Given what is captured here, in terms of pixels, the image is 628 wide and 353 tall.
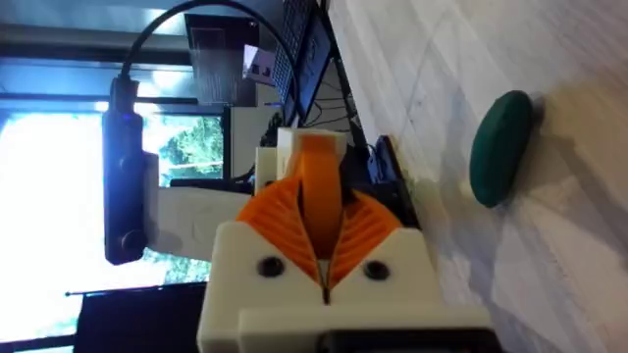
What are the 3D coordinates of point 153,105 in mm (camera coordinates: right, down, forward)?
(-1351, -543, 2944)

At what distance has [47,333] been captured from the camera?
6.811 ft

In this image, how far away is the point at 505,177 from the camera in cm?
26.4

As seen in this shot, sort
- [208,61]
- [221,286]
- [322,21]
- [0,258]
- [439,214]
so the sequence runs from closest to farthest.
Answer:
[221,286]
[439,214]
[322,21]
[208,61]
[0,258]

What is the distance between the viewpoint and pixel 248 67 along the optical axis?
6.084 ft

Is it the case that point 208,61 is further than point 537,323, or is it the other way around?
point 208,61

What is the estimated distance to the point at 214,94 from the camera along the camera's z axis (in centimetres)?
200.8

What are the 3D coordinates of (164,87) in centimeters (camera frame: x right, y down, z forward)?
(-127.1, -69.3, 296.5)

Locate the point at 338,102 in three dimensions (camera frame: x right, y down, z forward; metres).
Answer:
(0.131, -0.457, 2.374)

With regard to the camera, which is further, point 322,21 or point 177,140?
point 177,140

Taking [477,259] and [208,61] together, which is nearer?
[477,259]

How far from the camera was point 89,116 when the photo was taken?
2.945m

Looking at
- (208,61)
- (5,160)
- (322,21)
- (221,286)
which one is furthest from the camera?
(5,160)

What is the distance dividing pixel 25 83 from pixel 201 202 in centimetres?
342.3

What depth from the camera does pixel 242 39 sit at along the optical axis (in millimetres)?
1863

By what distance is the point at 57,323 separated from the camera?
213.0 centimetres

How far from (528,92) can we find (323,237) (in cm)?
19.6

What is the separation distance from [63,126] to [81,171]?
0.451 metres

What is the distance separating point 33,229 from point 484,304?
296.7 cm

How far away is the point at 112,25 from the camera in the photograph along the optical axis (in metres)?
2.693

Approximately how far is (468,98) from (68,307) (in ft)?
8.752

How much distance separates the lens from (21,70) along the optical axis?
2765 millimetres

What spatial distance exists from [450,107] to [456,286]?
177 mm
